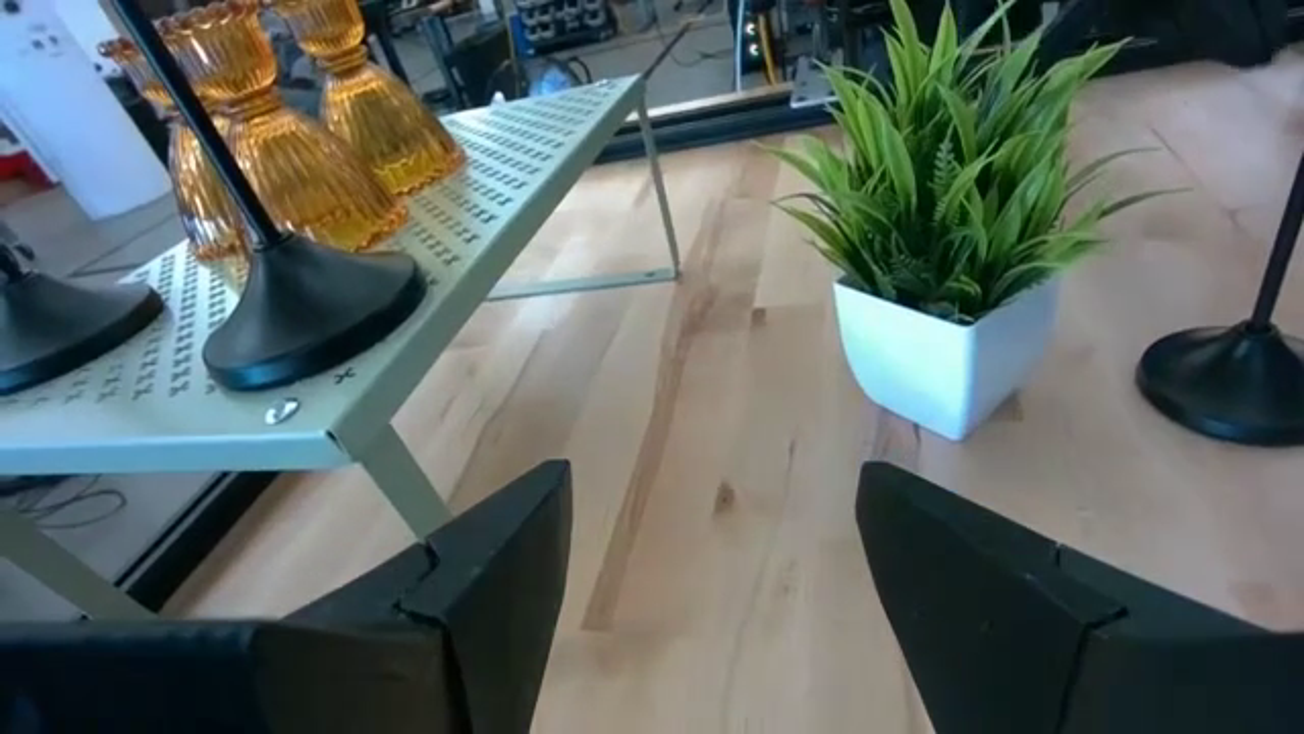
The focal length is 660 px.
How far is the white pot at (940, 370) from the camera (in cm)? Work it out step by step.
Actual size ≈ 7.8 cm
Edges: (849, 361), (1038, 359)
Size in the image = √((1038 - 849)² + (361 - 359)²) = 189 px
Distance = focal length × actual size / size in the image = 660 × 7.8 / 189 = 27.2 cm
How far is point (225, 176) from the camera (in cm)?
18.2
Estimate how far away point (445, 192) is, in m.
0.300
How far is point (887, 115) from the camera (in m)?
0.225
